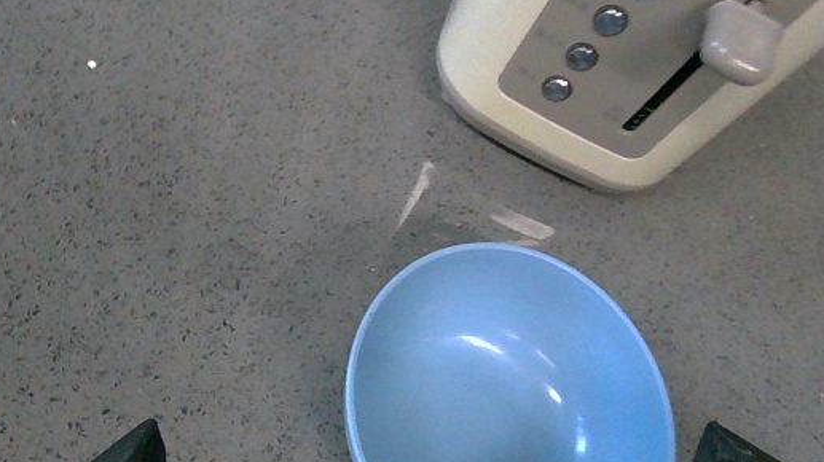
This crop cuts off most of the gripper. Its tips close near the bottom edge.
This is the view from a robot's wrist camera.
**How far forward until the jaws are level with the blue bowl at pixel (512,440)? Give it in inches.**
5.7

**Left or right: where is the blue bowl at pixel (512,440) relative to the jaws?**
right

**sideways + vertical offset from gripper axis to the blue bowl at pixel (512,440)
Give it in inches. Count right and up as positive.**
(2.3, -5.0)

